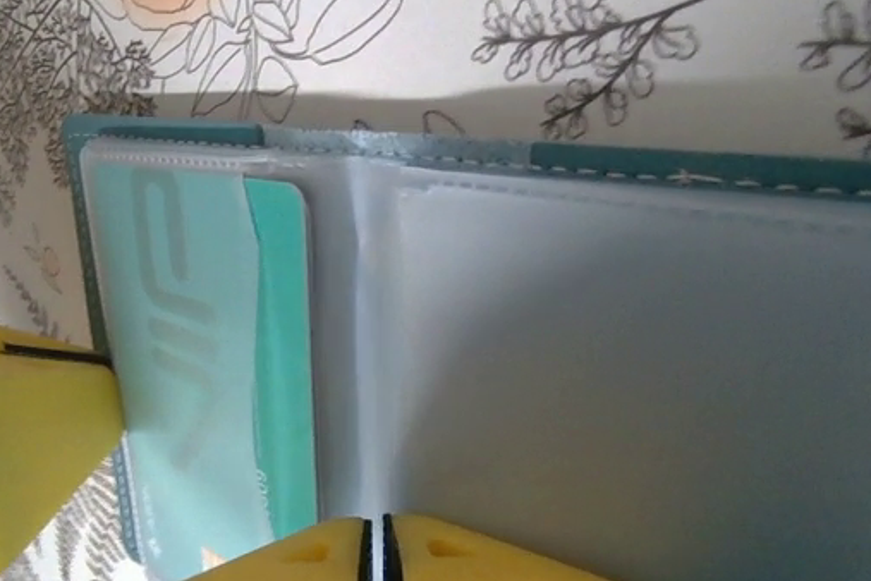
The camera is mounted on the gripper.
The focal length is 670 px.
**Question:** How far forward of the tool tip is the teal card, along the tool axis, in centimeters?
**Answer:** About 2.7 cm.

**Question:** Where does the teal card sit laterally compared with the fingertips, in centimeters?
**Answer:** 2.7 cm to the left.

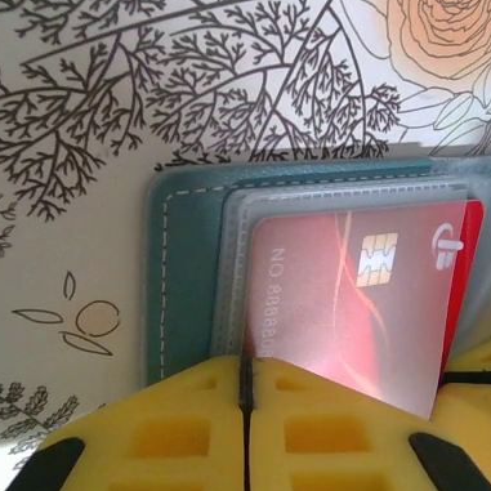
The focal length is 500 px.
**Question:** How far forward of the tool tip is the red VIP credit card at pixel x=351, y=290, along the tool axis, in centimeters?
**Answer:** About 1.1 cm.

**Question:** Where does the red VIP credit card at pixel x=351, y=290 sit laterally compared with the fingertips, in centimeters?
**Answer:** 2.0 cm to the right.

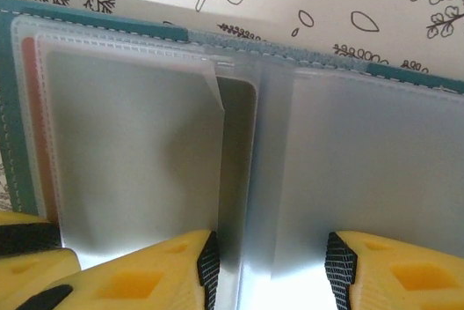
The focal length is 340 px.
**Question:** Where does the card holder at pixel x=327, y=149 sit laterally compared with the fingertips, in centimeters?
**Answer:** 1.1 cm to the right.

